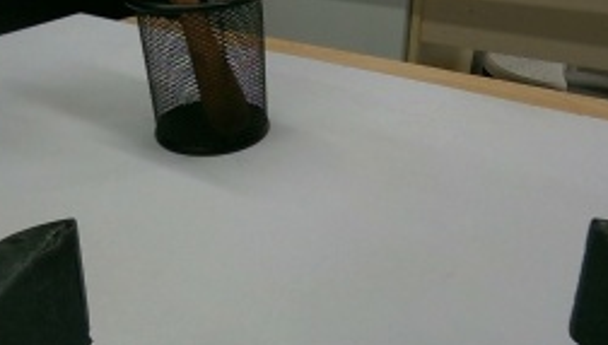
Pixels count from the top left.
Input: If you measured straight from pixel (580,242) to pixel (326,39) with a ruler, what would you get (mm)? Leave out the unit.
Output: 1503
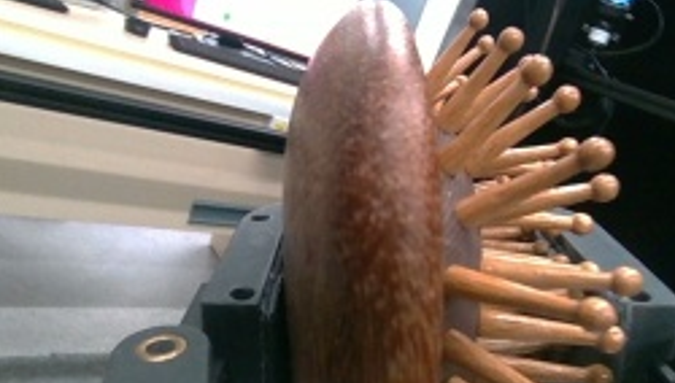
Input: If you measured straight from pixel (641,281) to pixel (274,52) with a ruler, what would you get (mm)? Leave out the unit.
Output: 1733
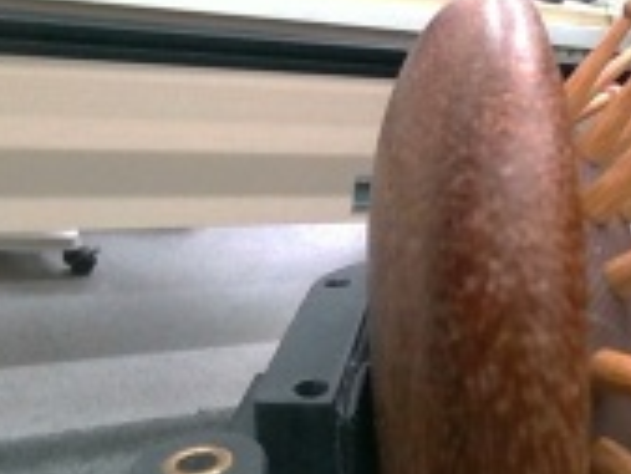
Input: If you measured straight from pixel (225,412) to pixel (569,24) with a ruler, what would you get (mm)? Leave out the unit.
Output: 905
